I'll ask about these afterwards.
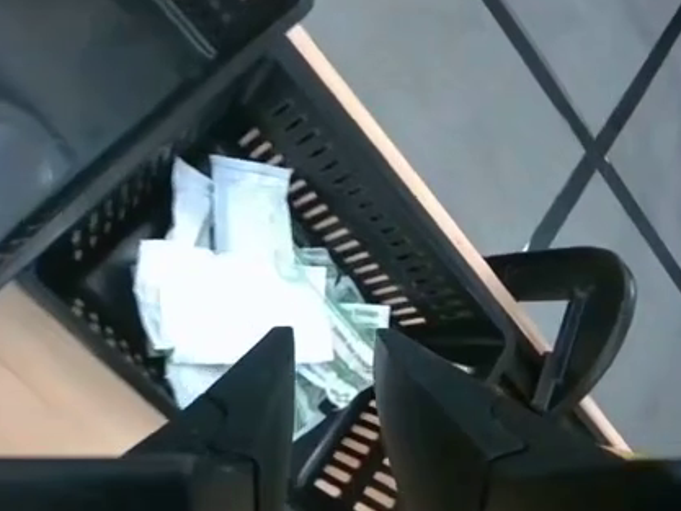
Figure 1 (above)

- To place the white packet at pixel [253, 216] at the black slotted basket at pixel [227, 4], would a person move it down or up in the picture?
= up
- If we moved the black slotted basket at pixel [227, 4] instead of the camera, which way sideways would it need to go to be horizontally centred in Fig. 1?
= right
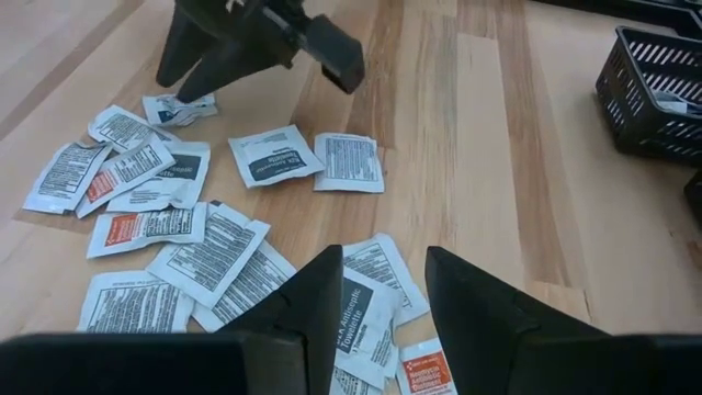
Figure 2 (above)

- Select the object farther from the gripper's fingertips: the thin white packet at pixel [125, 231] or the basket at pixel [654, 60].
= basket
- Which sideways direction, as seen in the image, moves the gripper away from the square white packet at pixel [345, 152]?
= right
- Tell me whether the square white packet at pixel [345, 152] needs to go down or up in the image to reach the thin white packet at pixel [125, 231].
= down
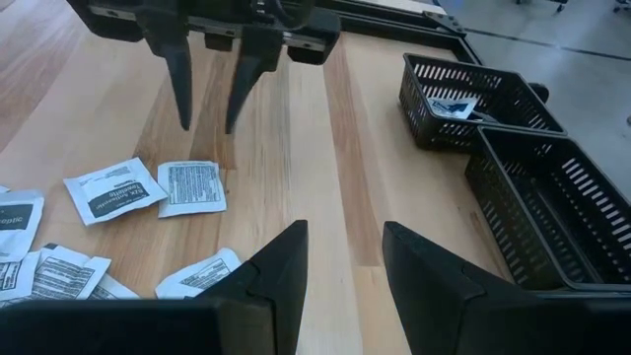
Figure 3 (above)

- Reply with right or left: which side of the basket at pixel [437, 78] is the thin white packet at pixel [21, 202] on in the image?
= left
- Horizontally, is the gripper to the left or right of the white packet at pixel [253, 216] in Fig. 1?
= right
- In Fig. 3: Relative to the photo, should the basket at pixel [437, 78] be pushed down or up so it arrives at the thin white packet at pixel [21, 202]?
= down
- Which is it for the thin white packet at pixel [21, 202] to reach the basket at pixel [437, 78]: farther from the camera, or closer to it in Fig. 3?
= farther
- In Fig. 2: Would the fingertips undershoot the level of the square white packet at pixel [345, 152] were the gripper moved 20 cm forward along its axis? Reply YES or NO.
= NO.
